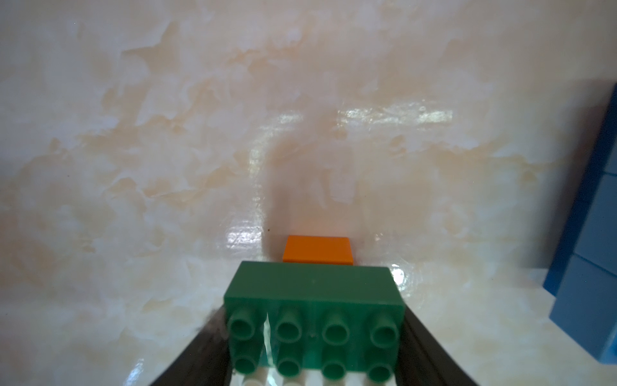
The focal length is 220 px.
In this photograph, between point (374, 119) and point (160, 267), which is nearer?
point (374, 119)

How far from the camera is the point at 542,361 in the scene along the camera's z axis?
5.11 inches

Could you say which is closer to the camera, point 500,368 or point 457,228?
point 457,228

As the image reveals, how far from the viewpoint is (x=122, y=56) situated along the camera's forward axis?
95 mm

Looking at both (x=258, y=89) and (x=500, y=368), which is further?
(x=500, y=368)

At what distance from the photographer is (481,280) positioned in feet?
0.38

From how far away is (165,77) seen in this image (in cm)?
9.6

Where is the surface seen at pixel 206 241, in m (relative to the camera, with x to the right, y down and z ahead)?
(-0.055, 0.027, 0.117)

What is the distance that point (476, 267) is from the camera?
0.377ft

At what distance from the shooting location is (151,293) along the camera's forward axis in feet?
0.41

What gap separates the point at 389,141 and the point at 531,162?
0.219 feet

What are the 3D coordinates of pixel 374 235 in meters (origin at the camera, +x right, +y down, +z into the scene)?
(0.034, 0.023, 0.112)

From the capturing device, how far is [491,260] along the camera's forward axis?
11.4 cm

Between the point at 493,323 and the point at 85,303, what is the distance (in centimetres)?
24.1

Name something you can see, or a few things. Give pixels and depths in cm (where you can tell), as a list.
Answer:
- green brick (314, 300): 6.7 cm
- orange brick (317, 250)

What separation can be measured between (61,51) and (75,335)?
15.3 cm

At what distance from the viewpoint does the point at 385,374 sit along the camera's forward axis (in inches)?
2.77

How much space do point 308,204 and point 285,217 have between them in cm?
1.4
